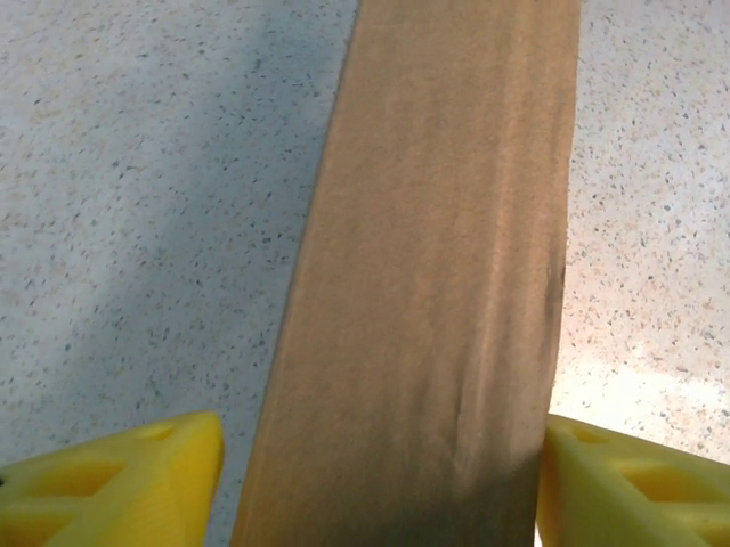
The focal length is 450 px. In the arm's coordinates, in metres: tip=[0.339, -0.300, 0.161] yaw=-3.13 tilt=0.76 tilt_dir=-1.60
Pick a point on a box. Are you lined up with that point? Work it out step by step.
Box: at (435, 285)
Where the gripper would land if lowered vertically: (370, 435)
Gap right in the picture ≈ 0.011 m
Gap up in the picture ≈ 0.029 m
Picture right, in the arm's axes = (cos(yaw), sin(yaw)) = (cos(-3.13), sin(-3.13)) = (-1.000, -0.012)
Picture up, in the arm's axes = (-sin(yaw), cos(yaw)) = (0.012, -1.000)
Move = gap right * picture right + gap up * picture up = 0.011 * (-1.000, -0.012) + 0.029 * (0.012, -1.000) = (-0.011, -0.029) m
Goal = tip + move = (0.339, -0.300) + (-0.011, -0.029) = (0.328, -0.329) m
Length of the move = sqrt((-0.011)^2 + (-0.029)^2) = 0.031 m
Lined up (within 0.02 m)? 0.031 >= 0.02, so no
